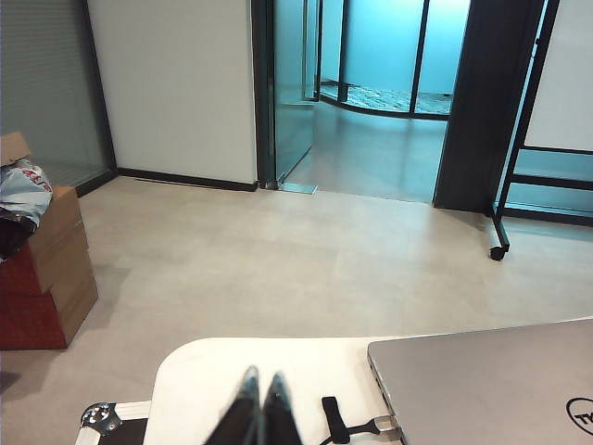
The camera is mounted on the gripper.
Between the spot at x=500, y=181 and the spot at x=252, y=189, the one more in the foreground is the spot at x=500, y=181.
By my estimate, the spot at x=217, y=233 is 2.11m from the camera.
The spot at x=500, y=181 and the spot at x=252, y=189 are 1.41m apart.
As the crow flies, the spot at x=217, y=233 to the spot at x=375, y=60 is 1.48m.
The depth of the spot at x=511, y=392 is 0.37m.
By my estimate, the spot at x=375, y=60 is 2.64m from the camera.
The spot at x=31, y=130 and the spot at x=245, y=158 differ in depth, and the closer of them is the spot at x=31, y=130.
The estimated distance from the spot at x=511, y=392 to the spot at x=31, y=130 is 2.42m.
